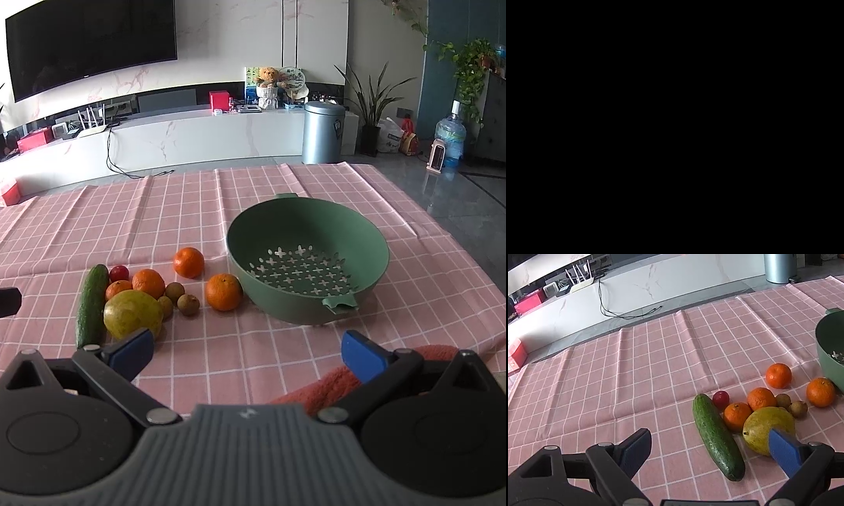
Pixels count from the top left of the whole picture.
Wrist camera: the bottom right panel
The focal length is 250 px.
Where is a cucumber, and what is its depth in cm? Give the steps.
Location: (717, 436)
Edges: (704, 445), (729, 431)
Apparent size = sqrt((729 - 704)**2 + (445 - 431)**2) = 29 px
Actual size ~ 3.7 cm
Depth = focal length * actual size / apparent size = 250 * 3.7 / 29 = 31.9 cm
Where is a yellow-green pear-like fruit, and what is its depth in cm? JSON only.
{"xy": [761, 424], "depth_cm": 29.0}
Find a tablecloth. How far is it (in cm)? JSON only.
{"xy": [641, 367], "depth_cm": 51.7}
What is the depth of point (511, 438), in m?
0.41
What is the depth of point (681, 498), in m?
0.29
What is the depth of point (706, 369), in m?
0.47
